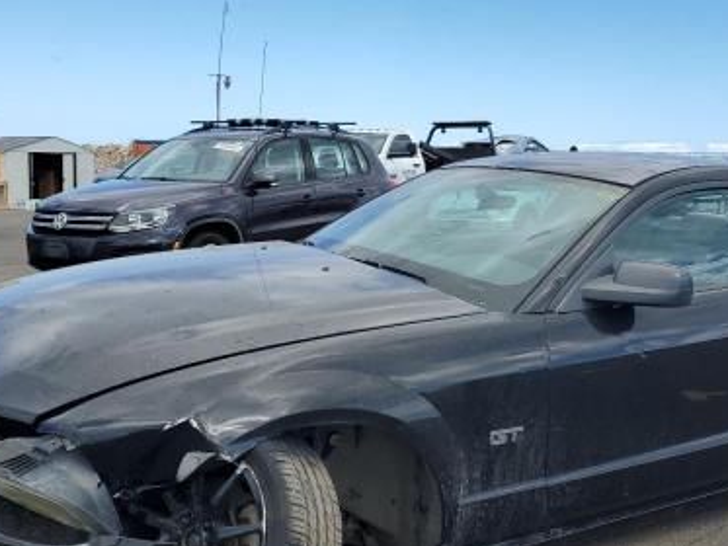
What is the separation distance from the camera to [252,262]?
3712mm

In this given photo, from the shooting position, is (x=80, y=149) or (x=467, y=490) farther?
(x=80, y=149)

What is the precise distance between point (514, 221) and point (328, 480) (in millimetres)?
1398

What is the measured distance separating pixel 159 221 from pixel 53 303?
227 inches

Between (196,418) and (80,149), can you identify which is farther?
(80,149)

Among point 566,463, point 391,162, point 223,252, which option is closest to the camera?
point 566,463

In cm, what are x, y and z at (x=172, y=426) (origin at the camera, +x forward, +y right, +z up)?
(258, -47, -38)

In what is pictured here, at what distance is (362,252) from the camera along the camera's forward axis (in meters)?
3.89

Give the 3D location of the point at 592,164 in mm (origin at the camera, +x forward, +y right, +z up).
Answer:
(3952, 894, 425)

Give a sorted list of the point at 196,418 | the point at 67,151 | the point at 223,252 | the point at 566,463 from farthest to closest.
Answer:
the point at 67,151
the point at 223,252
the point at 566,463
the point at 196,418

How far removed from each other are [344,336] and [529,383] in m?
0.61

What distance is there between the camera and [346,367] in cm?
282

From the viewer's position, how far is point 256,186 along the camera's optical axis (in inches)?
376

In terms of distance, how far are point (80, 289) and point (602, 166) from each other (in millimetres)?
1950

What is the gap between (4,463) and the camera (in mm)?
2545

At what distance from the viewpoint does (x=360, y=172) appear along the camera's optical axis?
10720 millimetres

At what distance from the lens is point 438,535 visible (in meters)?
3.02

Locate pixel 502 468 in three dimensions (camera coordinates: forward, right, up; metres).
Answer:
(3.06, 0.42, -0.59)

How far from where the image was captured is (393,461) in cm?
306

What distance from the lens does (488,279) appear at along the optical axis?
337cm

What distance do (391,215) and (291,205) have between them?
573 cm

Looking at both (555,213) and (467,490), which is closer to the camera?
(467,490)

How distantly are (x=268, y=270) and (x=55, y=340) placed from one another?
870mm
